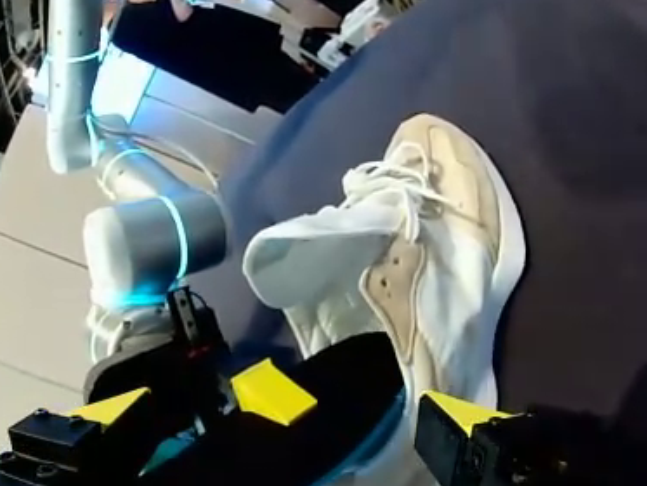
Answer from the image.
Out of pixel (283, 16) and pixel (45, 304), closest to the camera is pixel (45, 304).
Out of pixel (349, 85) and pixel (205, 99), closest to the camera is pixel (349, 85).
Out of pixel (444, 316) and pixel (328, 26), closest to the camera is pixel (444, 316).
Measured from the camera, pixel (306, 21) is 2.68 m away.
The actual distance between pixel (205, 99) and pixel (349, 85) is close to 1.74 m.
